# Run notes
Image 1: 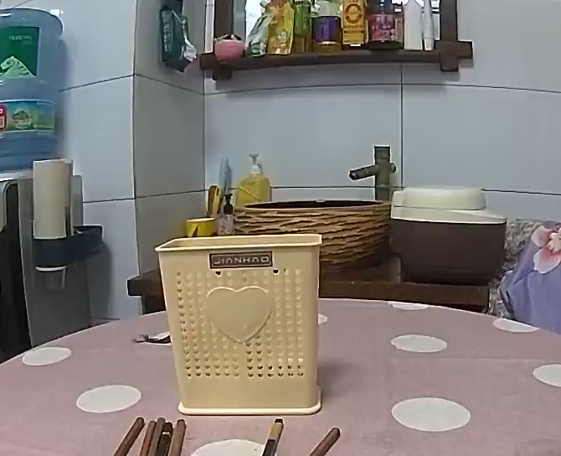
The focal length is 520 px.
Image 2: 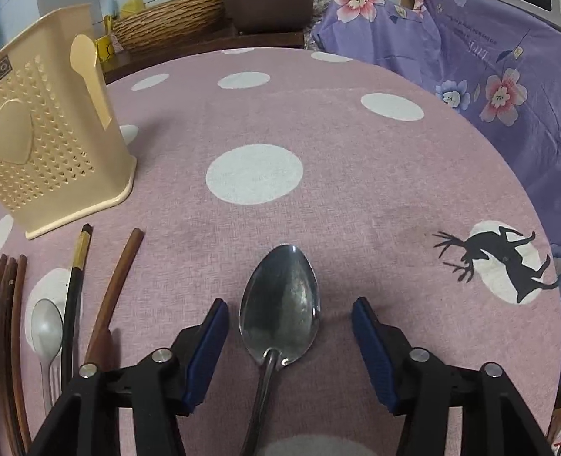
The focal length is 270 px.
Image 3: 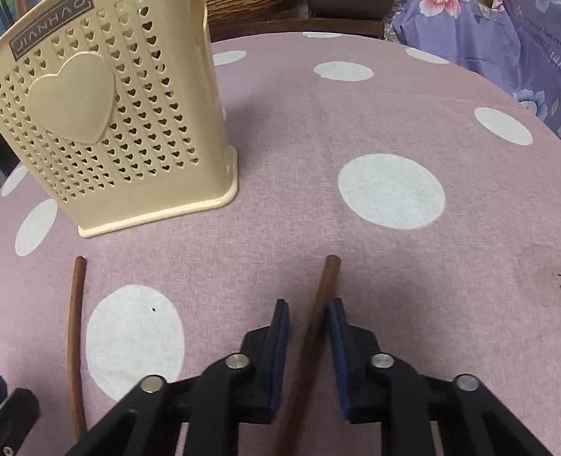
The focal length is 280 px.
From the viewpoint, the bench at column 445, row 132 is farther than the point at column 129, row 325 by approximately 0.07 m.
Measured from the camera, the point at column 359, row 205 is 0.17 m away.
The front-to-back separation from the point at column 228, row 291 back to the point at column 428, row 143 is 0.06 m.
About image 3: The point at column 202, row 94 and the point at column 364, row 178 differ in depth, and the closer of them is the point at column 202, row 94.
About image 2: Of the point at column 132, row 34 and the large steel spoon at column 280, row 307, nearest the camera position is the large steel spoon at column 280, row 307.
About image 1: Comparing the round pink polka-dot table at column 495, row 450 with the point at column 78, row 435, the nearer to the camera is the round pink polka-dot table at column 495, row 450.
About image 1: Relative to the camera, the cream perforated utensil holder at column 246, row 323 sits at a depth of 0.44 m.
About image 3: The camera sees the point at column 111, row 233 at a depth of 0.18 m.
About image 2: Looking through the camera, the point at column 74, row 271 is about 0.14 m away.
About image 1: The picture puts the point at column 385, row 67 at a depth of 1.42 m.
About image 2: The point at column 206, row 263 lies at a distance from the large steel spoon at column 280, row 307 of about 0.06 m.
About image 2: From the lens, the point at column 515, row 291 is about 0.12 m away.
